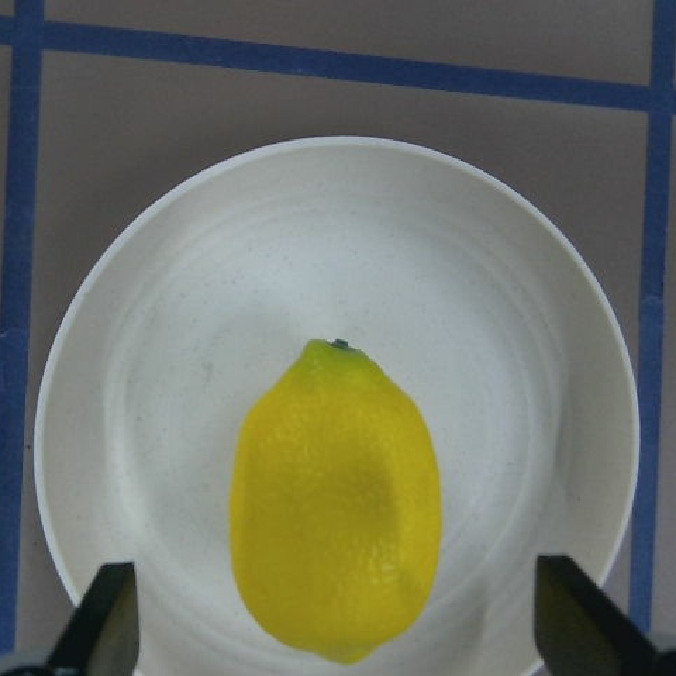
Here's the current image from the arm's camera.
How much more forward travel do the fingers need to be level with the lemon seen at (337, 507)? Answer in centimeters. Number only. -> 1.2
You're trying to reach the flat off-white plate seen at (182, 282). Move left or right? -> left
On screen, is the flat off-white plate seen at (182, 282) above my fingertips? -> yes
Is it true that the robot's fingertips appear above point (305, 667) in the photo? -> yes
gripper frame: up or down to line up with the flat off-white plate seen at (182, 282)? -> up
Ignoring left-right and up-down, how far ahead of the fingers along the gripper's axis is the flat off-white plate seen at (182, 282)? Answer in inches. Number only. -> 2.6
